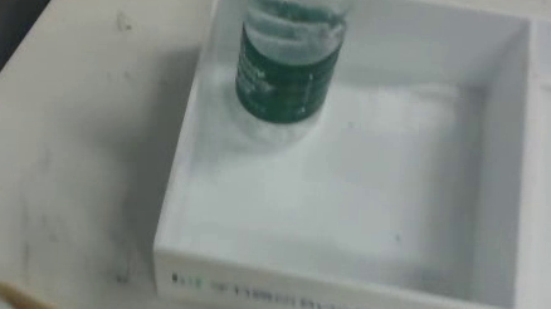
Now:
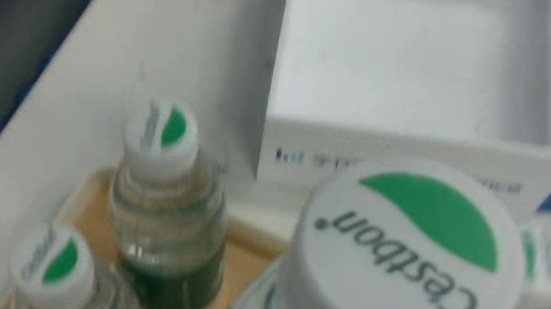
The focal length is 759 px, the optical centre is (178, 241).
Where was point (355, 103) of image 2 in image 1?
[270, 206]
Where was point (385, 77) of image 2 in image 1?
[305, 176]
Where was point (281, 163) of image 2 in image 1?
[179, 286]
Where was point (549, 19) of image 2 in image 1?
[487, 113]
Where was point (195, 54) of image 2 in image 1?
[102, 142]
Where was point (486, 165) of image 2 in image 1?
[392, 308]
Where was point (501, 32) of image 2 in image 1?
[433, 127]
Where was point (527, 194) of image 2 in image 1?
out of view
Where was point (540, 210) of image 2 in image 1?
out of view
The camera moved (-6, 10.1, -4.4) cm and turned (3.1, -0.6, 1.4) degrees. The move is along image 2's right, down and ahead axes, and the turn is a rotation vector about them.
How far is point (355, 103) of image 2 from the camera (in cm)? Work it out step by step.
In image 1: (270, 206)
Lens distortion: small
With the camera's turn undone = (270, 206) rotated by (-3.1, 0.6, -1.4) degrees = (278, 245)
Shift in y = 245 - 103 = 142 px
Pixels from centre = 245 - 241 = 4 px
Depth = (focal length * move down - pixels from centre * move ahead) / shift = (759 * 10.1 - 4 * (-4.4)) / 142 = (7665.9 - (-17.6)) / 142 = 7683.5 / 142 = 54.1 cm
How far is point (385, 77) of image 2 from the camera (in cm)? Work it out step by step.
In image 1: (305, 176)
Lens distortion: small
With the camera's turn undone = (305, 176) rotated by (-3.1, 0.6, -1.4) degrees = (312, 214)
Shift in y = 214 - 77 = 137 px
Pixels from centre = 214 - 241 = -27 px
Depth = (focal length * move down - pixels from centre * move ahead) / shift = (759 * 10.1 - (-27) * (-4.4)) / 137 = (7665.9 - 118.8) / 137 = 7547.1 / 137 = 55.1 cm
